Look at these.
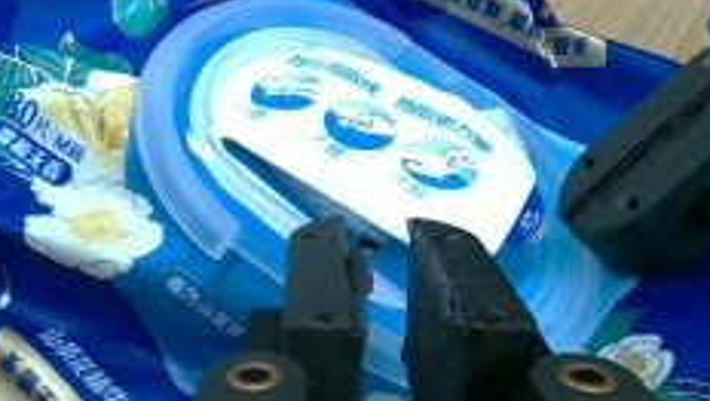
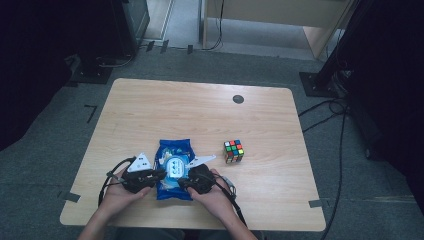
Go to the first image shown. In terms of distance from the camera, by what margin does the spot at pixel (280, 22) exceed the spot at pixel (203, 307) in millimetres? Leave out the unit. 34
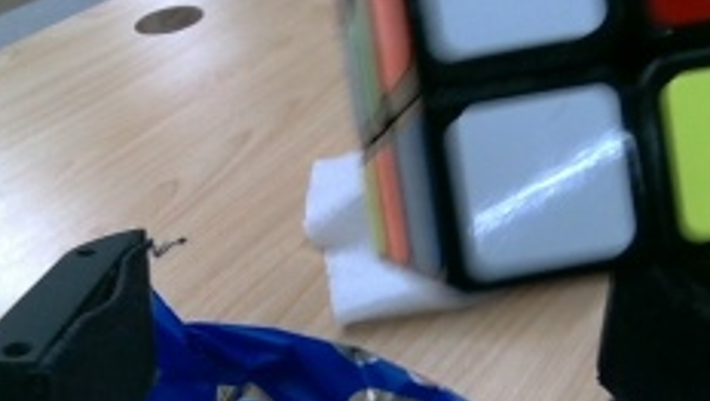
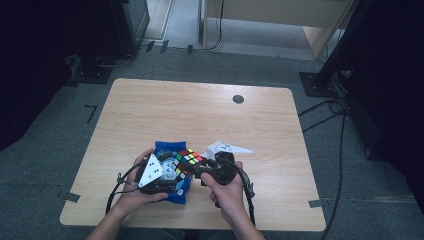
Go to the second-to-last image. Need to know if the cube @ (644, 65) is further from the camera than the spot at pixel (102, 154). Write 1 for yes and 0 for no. 0
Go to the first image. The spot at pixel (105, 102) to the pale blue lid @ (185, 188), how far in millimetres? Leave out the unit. 27
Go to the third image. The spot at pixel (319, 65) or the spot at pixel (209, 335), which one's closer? spot at pixel (209, 335)
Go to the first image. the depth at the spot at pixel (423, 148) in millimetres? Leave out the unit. 128
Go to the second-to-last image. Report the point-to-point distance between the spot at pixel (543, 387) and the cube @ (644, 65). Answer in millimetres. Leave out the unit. 151
